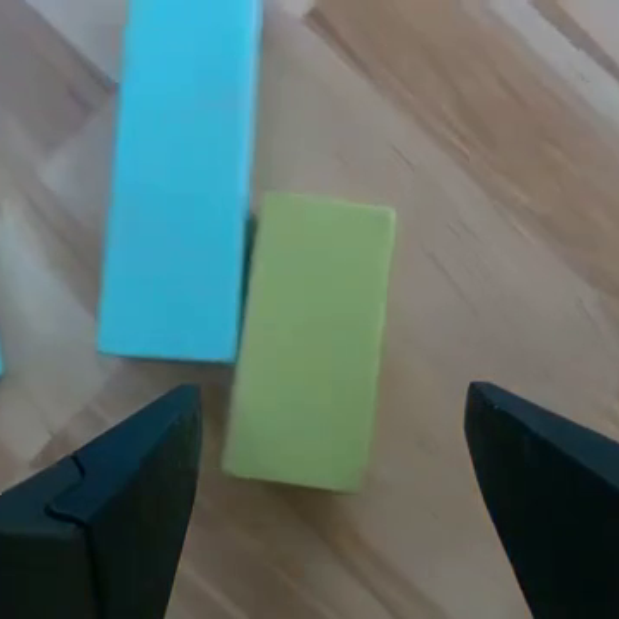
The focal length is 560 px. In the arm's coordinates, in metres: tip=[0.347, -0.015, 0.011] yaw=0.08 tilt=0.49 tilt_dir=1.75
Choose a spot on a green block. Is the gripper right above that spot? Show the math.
Green block: at (317, 303)
Spot straight below the gripper: (339, 403)
Error right in the picture ~ -0.004 m
Error up in the picture ~ 0.021 m
Picture right, in the arm's axes = (cos(yaw), sin(yaw)) = (cos(0.08), sin(0.08)) = (0.997, 0.080)
Picture up, in the arm's axes = (-sin(yaw), cos(yaw)) = (-0.080, 0.997)
Move = error right * picture right + error up * picture up = -0.004 * (0.997, 0.080) + 0.021 * (-0.080, 0.997) = (-0.006, 0.021) m
Goal = tip + move = (0.347, -0.015) + (-0.006, 0.021) = (0.341, 0.006) m
Distance to move = sqrt((-0.006)**2 + 0.021**2) = 0.022 m
Lined up (within 0.02 m)? 0.022 >= 0.02, so no
